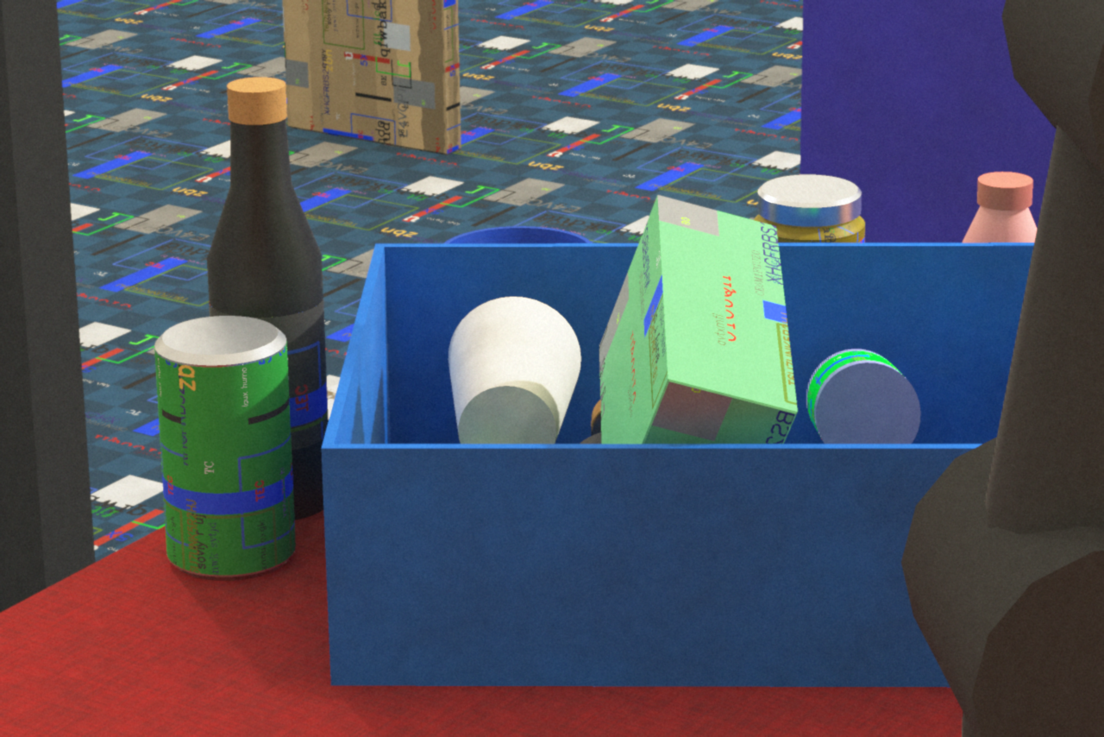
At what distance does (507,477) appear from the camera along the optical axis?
1.403 meters

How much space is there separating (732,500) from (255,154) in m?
0.334

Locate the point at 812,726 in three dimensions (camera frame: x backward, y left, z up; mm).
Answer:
(-1399, -119, -163)

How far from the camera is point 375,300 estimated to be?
1.622m

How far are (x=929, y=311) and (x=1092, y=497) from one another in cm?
58.4

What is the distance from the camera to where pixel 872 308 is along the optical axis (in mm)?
1680

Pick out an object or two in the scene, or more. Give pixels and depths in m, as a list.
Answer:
- can [225, 447]: 1.527 m
- box [699, 335]: 1.431 m

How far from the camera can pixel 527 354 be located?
5.242ft

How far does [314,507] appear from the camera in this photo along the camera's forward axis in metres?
1.634

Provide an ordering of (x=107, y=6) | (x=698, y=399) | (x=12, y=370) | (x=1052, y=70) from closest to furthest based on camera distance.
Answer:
(x=1052, y=70) < (x=698, y=399) < (x=12, y=370) < (x=107, y=6)

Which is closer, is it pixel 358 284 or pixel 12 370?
pixel 12 370

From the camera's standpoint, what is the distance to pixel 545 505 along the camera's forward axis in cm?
140.7

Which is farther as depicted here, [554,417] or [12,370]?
[12,370]

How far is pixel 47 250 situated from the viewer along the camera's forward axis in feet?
8.976

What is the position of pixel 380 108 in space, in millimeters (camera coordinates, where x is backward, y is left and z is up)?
(-4508, 251, 382)

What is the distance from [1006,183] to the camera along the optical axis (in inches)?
66.17

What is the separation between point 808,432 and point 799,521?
30.4cm

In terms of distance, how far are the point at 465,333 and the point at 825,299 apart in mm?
201
